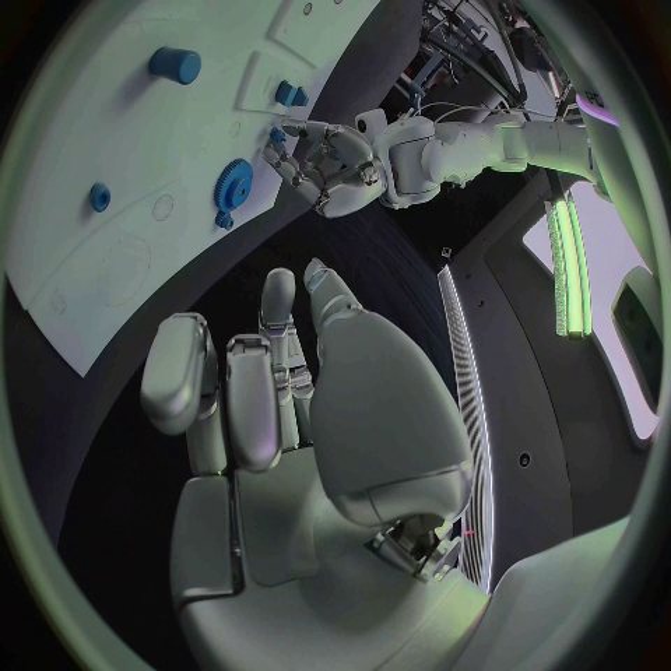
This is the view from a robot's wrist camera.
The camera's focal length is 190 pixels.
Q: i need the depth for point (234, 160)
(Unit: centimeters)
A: 17.3 centimeters
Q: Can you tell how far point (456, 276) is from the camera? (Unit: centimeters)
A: 253.7 centimeters
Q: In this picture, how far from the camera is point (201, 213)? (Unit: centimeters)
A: 18.2 centimeters
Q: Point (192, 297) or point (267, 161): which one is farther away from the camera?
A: point (192, 297)
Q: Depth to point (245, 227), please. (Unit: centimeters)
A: 32.5 centimeters
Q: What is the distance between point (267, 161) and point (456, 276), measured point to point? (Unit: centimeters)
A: 317.3 centimeters
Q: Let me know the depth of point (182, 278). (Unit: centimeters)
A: 22.4 centimeters
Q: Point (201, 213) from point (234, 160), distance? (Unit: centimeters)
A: 6.5 centimeters
